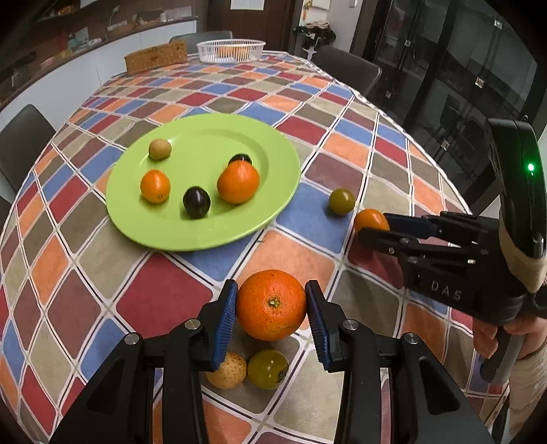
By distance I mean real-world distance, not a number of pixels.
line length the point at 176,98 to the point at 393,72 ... 165.3 cm
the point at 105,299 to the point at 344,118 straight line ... 46.6 cm
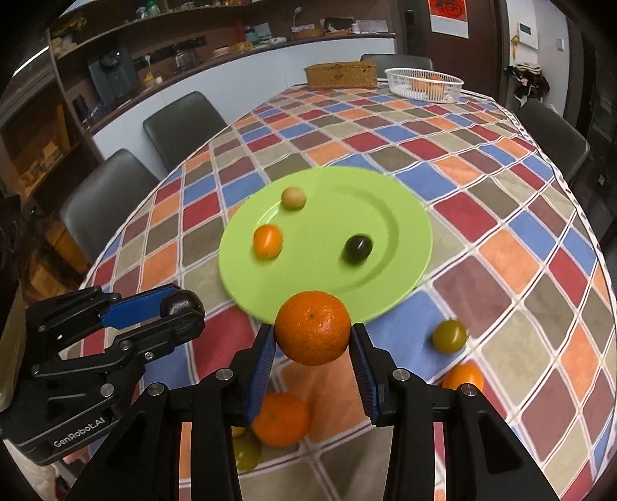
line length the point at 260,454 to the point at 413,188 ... 33.4 cm
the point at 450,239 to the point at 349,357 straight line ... 16.3 cm
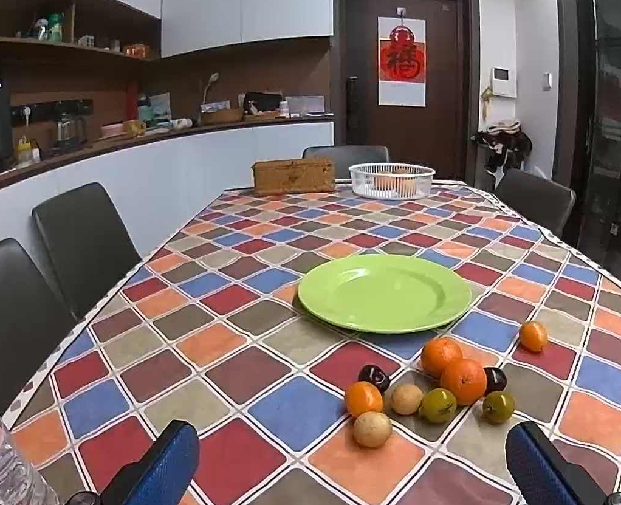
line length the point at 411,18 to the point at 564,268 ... 241.4 cm
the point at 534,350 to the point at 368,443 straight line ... 22.7 cm
